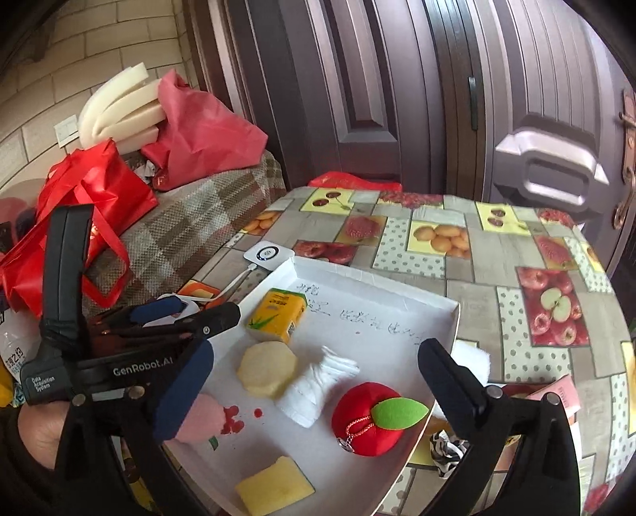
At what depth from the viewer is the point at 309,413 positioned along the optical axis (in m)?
0.201

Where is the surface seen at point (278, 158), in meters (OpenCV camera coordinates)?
(-0.120, -0.362, 0.745)

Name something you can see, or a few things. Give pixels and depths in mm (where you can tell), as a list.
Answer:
- rolled white cloth (314, 387): 216 mm
- white tray (378, 280): 310 mm
- yellow sponge (274, 490)
- yellow tissue pack (278, 314): 299 mm
- pink pack (568, 394)
- red plush apple (368, 425): 165 mm

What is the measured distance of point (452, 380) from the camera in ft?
0.244

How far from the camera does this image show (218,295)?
1.229 ft

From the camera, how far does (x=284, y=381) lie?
236mm

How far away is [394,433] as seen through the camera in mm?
157

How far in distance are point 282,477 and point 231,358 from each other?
0.569 feet

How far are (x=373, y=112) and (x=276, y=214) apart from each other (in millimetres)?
483

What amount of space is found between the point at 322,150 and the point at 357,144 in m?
0.144

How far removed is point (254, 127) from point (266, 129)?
13.5 cm

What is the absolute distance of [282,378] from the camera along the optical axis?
0.237 metres

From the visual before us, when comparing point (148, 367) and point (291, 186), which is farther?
point (291, 186)

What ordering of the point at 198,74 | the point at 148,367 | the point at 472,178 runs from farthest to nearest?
the point at 198,74 → the point at 472,178 → the point at 148,367

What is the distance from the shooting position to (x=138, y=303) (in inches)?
17.38

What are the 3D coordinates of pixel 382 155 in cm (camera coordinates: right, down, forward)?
(23.2, -38.8, 75.3)

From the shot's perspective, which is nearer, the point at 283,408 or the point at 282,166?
the point at 283,408

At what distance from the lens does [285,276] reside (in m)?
0.369
